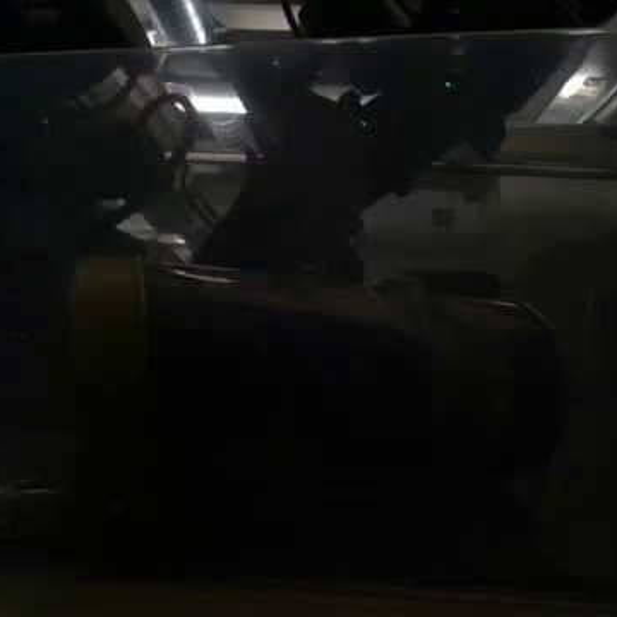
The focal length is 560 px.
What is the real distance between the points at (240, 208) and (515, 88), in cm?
19.8
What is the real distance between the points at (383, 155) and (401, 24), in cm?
8.9
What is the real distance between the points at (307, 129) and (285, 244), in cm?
9.9
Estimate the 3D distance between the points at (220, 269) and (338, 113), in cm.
12.7
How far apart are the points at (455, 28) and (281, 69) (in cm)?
12.6
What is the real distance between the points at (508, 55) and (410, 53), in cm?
6.2
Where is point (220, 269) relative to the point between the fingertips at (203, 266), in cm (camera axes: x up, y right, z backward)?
-0.2, 1.1, -0.2
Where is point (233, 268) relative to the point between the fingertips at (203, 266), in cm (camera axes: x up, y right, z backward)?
-0.1, 1.9, -0.1
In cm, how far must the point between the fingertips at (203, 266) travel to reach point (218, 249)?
2.0
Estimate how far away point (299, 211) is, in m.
0.327
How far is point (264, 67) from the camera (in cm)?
29.1
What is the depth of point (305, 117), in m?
0.277
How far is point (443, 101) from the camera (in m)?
0.353
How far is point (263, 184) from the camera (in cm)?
34.9
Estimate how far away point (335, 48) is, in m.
0.377
